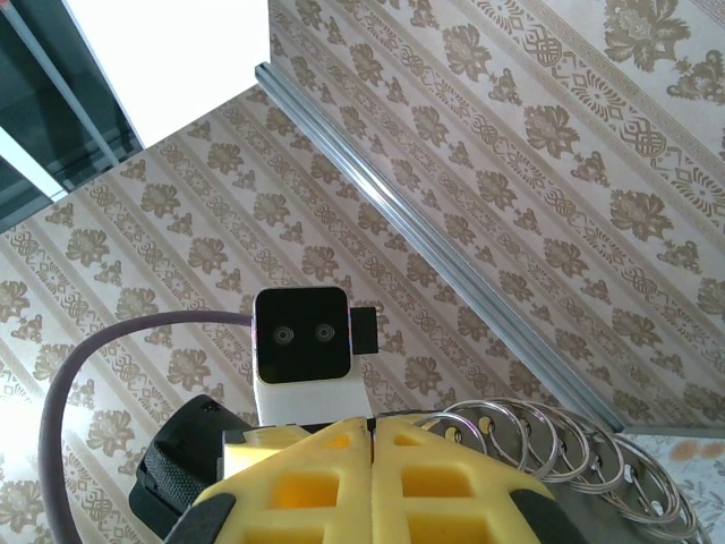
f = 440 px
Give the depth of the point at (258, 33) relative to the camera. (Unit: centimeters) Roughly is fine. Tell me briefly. The camera is 87 centimetres from the point at (258, 33).
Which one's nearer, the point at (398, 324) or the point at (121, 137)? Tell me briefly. The closer one is the point at (398, 324).
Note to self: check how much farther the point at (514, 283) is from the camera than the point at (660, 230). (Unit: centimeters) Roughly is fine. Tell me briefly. Roughly 27 centimetres.
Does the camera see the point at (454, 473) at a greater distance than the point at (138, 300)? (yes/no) No
